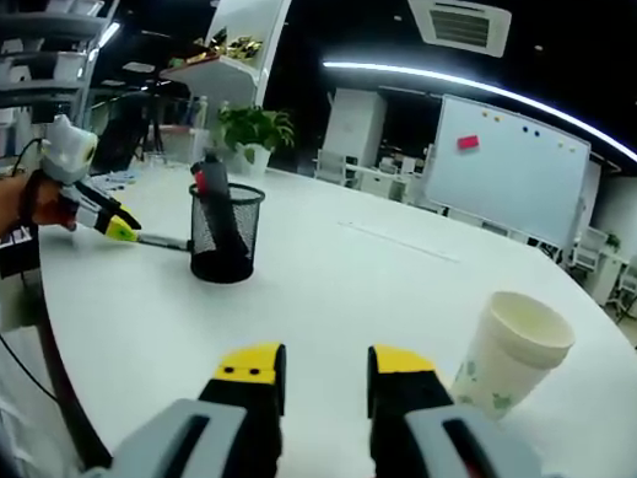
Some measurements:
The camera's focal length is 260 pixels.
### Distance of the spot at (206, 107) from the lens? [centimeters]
110.6 cm

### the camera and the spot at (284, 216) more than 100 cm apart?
nope

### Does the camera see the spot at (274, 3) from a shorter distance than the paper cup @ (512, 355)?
nope

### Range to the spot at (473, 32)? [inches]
61.5 in

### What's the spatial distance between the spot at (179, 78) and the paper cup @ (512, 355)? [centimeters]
187.1 cm

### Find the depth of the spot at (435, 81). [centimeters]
392.9 cm

